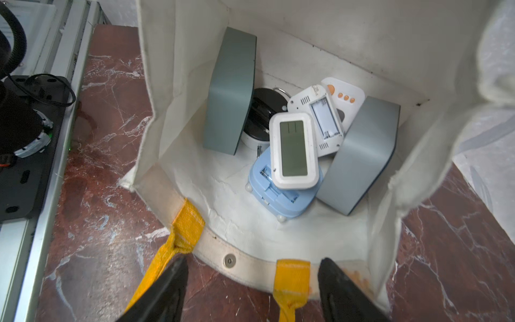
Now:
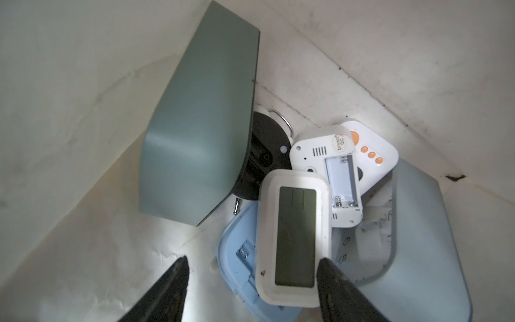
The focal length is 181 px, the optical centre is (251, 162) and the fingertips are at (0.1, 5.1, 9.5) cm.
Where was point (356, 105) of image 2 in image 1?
[332, 68]
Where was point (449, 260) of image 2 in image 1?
[389, 140]
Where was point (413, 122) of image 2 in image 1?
[371, 67]
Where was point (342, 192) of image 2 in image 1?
[329, 128]
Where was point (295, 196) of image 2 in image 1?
[290, 126]
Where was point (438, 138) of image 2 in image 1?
[392, 73]
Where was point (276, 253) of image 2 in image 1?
[281, 159]
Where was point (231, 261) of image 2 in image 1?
[258, 176]
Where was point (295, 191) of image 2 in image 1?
[290, 123]
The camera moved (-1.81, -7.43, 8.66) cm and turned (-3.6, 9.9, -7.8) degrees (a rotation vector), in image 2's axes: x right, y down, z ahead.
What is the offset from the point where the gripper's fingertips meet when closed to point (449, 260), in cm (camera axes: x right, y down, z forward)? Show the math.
In image 1: (389, 140)
Lens distortion: small, but non-square pixels can throw off triangulation
Estimated depth ~ 11.4 cm
Right of the camera ~ 12.5 cm
Down from the camera ~ 5.8 cm
From the fingertips = (right, down, depth) - fingertips = (12.5, 5.8, 11.4) - (0.1, 5.1, 9.5) = (12.4, 0.7, 1.9) cm
Between the fingers? no
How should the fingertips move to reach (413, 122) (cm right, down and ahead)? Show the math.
In image 1: (371, 67)
Lens distortion: small
Corrected for the turn = (371, 67) rotated by (3.6, -9.9, 7.8) degrees = (344, 76)
Parallax in x = 344 - 413 = -69 px
Pixels from centre = 344 - 251 = 93 px
Depth = (focal length * move right - pixels from centre * move ahead) / parallax = (181 * (-1.81) - 93 * 8.66) / (-69) = (-327.61 - 805.38) / (-69) = -1132.99 / (-69) = 16.4 cm
Right of the camera ~ 14.7 cm
Down from the camera ~ -3.4 cm
From the fingertips = (right, down, depth) - fingertips = (14.7, -3.4, 16.4) - (0.1, 5.1, 9.5) = (14.6, -8.5, 6.9) cm
Between the fingers? no
